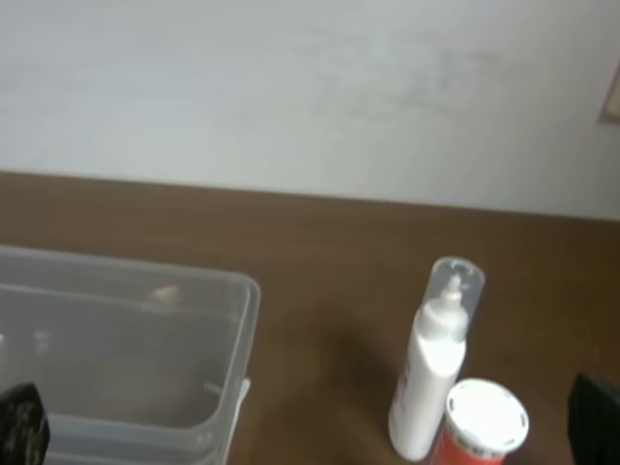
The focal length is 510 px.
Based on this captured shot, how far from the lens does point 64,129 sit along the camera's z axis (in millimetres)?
618

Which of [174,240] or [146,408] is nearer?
[146,408]

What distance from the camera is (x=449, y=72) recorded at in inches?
22.51

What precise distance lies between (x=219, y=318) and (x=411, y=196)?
14.60 inches

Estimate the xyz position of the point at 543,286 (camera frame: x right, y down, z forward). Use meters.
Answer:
(0.241, 0.056, 0.534)

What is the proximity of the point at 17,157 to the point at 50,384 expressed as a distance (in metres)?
0.39

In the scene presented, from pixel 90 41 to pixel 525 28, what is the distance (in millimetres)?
481

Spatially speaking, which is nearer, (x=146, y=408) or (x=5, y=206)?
(x=146, y=408)

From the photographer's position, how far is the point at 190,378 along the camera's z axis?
38.9 centimetres

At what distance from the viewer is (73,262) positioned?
347 millimetres

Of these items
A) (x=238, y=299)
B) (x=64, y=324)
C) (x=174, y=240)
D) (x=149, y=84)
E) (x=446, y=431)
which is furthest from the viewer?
(x=149, y=84)

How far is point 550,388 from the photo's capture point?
16.48 inches

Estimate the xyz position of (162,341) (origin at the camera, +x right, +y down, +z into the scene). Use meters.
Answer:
(-0.113, 0.083, 0.380)

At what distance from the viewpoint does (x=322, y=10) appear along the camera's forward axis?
53.9 cm

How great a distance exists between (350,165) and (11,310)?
40.9 centimetres

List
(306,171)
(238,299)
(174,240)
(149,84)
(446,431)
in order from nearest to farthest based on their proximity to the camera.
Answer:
(446,431) → (238,299) → (174,240) → (149,84) → (306,171)

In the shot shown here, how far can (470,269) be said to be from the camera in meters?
0.30

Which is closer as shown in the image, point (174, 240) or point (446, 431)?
point (446, 431)

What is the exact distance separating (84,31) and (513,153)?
524 millimetres

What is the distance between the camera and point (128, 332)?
0.38m

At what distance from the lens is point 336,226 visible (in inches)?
23.67

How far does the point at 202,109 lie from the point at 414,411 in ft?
1.41

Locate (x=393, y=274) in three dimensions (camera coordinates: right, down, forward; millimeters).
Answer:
(86, 43, 529)
